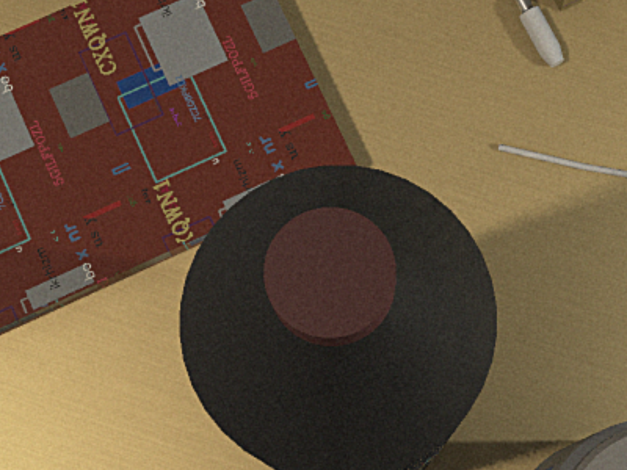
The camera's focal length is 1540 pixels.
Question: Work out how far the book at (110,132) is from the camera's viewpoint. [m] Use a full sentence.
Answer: In this image, the depth of the book at (110,132) is roughly 0.665 metres.

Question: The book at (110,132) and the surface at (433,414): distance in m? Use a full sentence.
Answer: A straight line from the book at (110,132) to the surface at (433,414) would be 0.298 metres long.

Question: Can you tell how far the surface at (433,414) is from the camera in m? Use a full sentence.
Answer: From the viewpoint of this photo, the surface at (433,414) is 0.407 metres away.

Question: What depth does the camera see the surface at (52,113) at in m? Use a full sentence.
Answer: The surface at (52,113) has a depth from the camera of 0.667 metres.

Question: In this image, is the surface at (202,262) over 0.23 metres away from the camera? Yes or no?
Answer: Yes.

